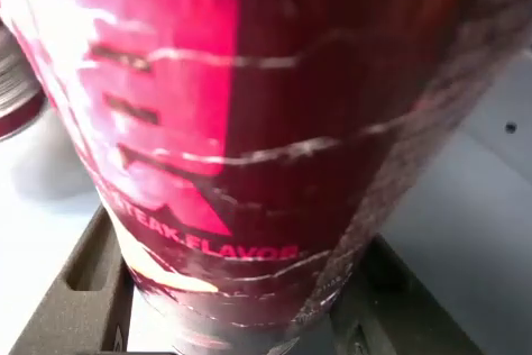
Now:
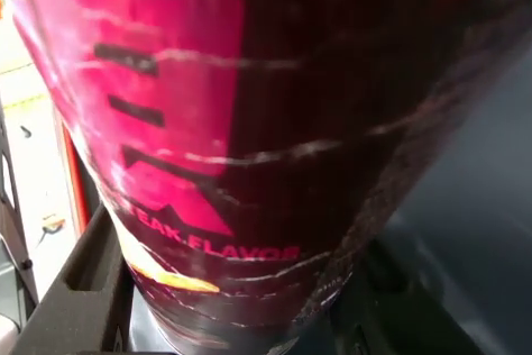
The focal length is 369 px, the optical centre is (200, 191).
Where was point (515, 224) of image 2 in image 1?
hidden
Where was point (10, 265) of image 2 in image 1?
out of view
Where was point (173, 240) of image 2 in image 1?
on the gripper
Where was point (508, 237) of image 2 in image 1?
hidden
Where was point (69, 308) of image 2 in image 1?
on the gripper
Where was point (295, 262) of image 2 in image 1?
on the gripper
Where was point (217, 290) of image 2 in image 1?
on the gripper
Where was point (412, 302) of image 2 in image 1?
on the gripper
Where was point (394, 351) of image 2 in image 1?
on the gripper
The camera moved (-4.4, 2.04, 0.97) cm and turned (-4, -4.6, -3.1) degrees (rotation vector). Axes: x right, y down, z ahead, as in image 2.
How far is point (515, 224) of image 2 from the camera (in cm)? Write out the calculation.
In image 1: hidden, so can't triangulate
Estimated depth ≈ 16.6 cm
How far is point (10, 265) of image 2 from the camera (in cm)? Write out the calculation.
In image 1: out of view, so can't triangulate
Estimated depth ≈ 34.1 cm
